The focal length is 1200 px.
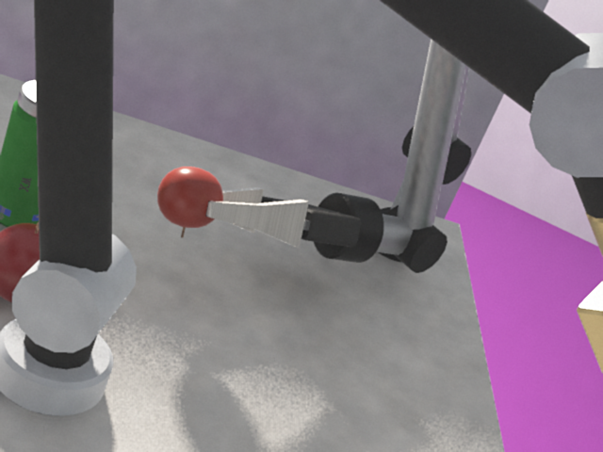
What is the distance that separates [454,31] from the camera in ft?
2.426

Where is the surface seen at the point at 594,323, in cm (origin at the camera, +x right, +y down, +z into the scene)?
(18.9, 6.3, 77.3)

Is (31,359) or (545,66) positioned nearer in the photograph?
(545,66)

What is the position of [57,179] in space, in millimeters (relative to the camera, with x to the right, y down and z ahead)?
(-177, -34, 867)

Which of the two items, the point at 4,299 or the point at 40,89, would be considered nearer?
the point at 40,89

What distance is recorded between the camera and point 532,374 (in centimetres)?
289.8

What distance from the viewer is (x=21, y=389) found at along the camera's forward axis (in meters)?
0.930

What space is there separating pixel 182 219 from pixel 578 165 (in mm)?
443

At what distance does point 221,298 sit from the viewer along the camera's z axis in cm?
116.9

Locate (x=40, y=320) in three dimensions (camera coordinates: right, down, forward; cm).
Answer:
(-19.8, 7.2, 90.8)

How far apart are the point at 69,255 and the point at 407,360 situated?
1.390 ft

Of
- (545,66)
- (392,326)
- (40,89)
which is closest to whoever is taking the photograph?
(545,66)

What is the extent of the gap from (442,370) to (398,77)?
459 mm

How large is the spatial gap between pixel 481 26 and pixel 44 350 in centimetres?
43.0

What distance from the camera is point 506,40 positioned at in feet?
2.403

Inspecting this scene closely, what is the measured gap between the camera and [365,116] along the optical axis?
1.541m

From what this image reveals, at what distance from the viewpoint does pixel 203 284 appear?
1.178m

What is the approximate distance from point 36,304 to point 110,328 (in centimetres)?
17.0

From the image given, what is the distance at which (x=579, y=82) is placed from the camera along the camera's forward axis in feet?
2.351

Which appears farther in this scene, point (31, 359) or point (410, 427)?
point (410, 427)

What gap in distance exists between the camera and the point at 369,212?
3.951ft

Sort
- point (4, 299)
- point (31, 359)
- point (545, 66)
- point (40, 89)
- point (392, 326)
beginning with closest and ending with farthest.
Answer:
point (545, 66) → point (40, 89) → point (31, 359) → point (4, 299) → point (392, 326)

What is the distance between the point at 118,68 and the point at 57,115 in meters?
0.684
